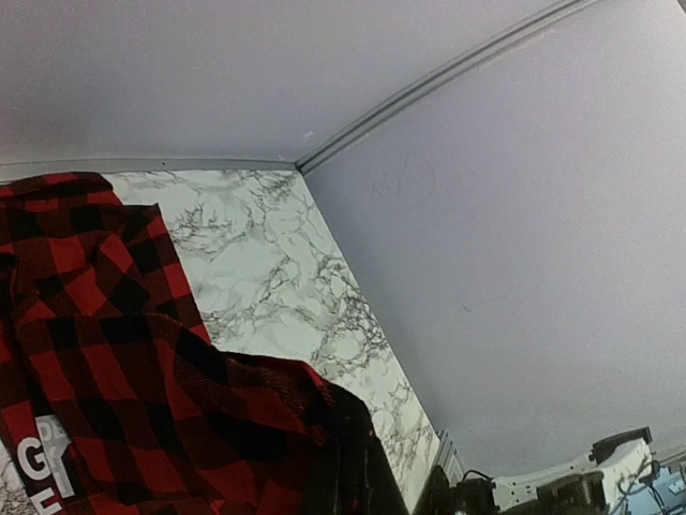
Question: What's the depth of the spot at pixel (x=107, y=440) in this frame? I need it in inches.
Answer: It's roughly 8.3 inches from the lens.

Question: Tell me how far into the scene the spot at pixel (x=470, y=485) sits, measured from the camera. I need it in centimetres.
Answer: Maybe 56.6 centimetres.

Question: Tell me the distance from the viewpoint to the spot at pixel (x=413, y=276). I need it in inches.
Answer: Its depth is about 30.5 inches.

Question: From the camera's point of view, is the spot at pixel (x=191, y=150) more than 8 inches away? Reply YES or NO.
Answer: YES

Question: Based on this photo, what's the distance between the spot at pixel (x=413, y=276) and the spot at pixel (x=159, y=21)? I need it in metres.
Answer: roughly 0.661 metres

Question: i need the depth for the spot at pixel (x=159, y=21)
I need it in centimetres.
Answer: I'd estimate 24.4 centimetres.

